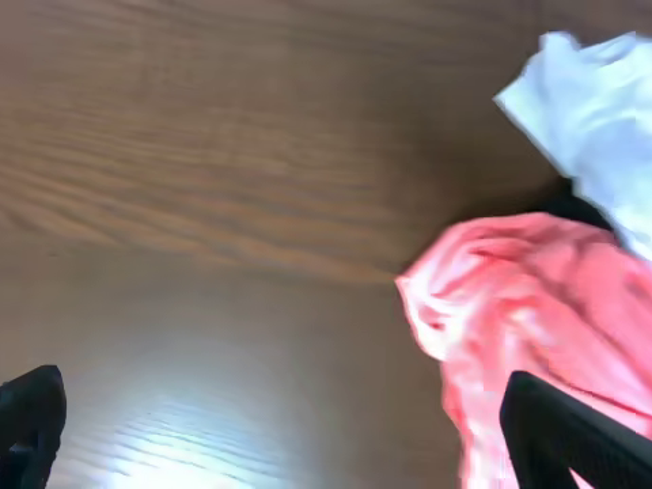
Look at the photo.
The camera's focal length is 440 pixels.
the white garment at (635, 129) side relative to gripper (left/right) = Right.
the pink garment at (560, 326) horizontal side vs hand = Right.
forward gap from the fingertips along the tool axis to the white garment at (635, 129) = 24 centimetres.
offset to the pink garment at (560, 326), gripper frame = 16 centimetres to the right, 8 centimetres down and 15 centimetres forward.
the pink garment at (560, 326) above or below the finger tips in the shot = Above.
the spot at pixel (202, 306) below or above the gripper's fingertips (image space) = Above.
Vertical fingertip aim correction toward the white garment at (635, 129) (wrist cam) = Up.
